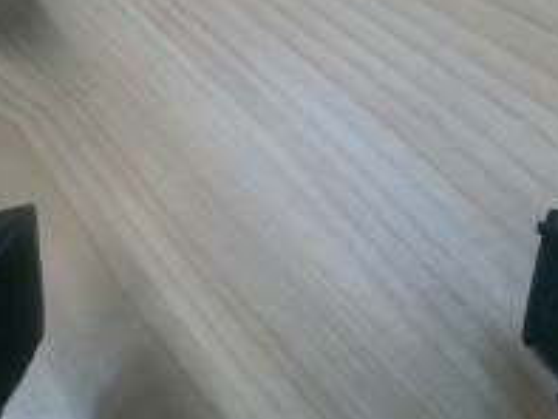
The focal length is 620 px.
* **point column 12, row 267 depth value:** 7 cm
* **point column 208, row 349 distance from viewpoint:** 11 cm
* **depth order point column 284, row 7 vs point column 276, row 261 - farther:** Point column 284, row 7
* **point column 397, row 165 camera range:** 13 cm
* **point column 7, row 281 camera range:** 7 cm
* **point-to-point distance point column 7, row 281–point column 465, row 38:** 12 cm
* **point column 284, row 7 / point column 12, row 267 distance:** 11 cm
